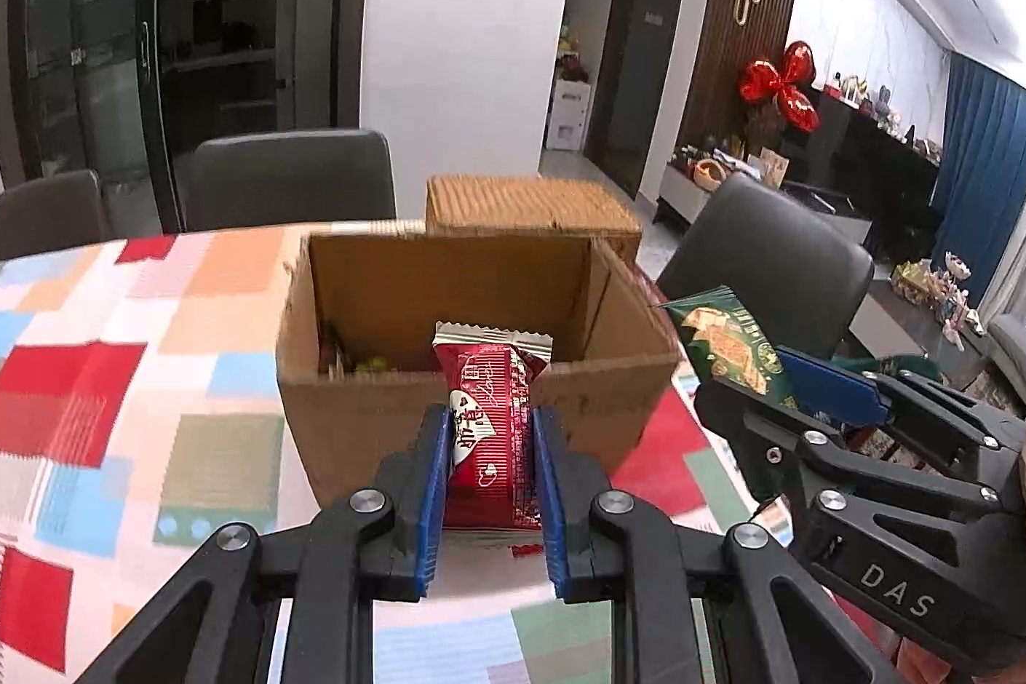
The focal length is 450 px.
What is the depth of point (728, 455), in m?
0.37
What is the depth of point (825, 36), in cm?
192.2
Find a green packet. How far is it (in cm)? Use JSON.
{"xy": [723, 340], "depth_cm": 14.8}
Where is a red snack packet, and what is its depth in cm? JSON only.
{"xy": [489, 367], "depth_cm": 12.4}
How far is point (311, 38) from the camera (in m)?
1.19
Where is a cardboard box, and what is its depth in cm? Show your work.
Position in the image: (460, 203)
Edge pixels: (427, 195), (640, 228)
Size in the image = √((640 - 427)² + (228 - 195)²) = 216 px
True size ≈ 26.7 cm
Distance from the camera = focal length × true size / size in the image = 450 × 26.7 / 216 = 55.6 cm
